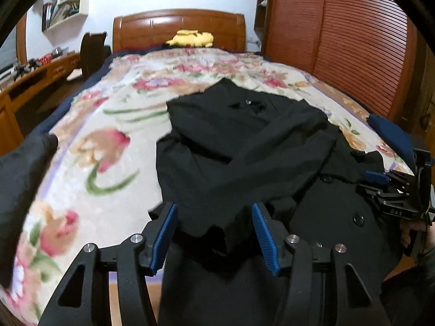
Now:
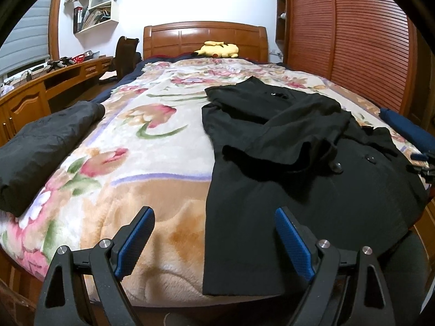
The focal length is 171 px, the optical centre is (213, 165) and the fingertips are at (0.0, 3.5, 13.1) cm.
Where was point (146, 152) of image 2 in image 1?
[95, 225]
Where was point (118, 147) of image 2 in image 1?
[68, 210]
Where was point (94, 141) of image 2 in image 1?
[47, 193]
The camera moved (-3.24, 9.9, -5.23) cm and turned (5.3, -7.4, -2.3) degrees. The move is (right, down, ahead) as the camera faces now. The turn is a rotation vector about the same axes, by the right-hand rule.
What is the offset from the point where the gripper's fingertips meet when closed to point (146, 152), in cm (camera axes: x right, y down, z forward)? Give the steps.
Same point in image 1: (95, 225)
Lens distortion: too large to triangulate
Estimated depth ≈ 22.5 cm
Right of the camera ≈ -9.4 cm
Down from the camera ≈ -1.7 cm
Offset = (right, down, depth) - fingertips = (-9.4, -1.7, 22.5) - (0.0, 3.5, 13.1) = (-9.4, -5.2, 9.4) cm
Between the fingers? no
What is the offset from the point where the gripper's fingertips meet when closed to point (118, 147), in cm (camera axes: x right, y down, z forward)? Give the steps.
Same point in image 1: (68, 210)
Lens distortion: too large to triangulate
Estimated depth ≈ 23.7 cm
Right of the camera ≈ -14.9 cm
Down from the camera ≈ -2.8 cm
Offset = (right, down, depth) - fingertips = (-14.9, -2.8, 23.7) - (0.0, 3.5, 13.1) = (-14.9, -6.3, 10.6) cm
Between the fingers? no
